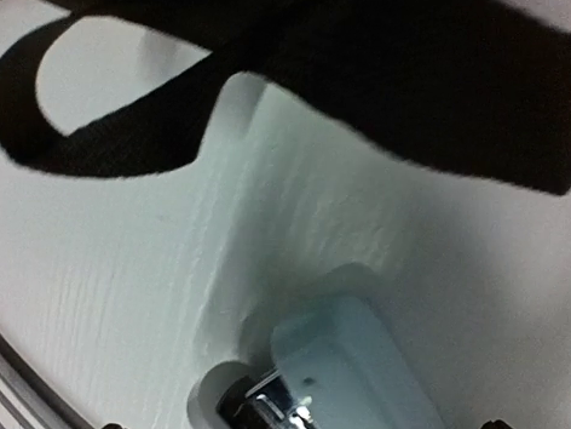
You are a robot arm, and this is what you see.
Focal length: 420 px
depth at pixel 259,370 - 117 millimeters
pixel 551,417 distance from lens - 87 millimeters
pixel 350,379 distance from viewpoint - 84 millimeters
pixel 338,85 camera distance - 96 millimeters
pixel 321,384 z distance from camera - 85 millimeters
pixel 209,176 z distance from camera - 115 millimeters
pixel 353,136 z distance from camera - 99 millimeters
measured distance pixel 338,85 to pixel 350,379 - 68 millimeters
